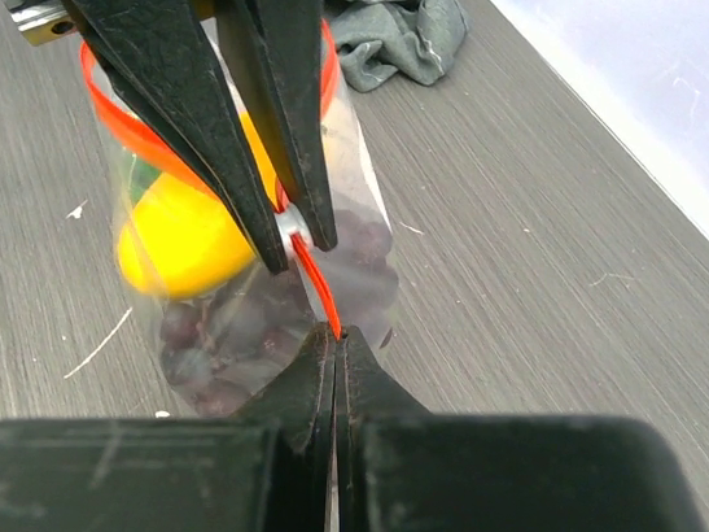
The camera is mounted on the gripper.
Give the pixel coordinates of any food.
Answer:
(183, 234)
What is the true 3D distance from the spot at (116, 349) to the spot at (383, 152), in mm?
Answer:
318
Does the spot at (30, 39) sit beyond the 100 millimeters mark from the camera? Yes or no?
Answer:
yes
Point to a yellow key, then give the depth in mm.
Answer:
no yellow key in view
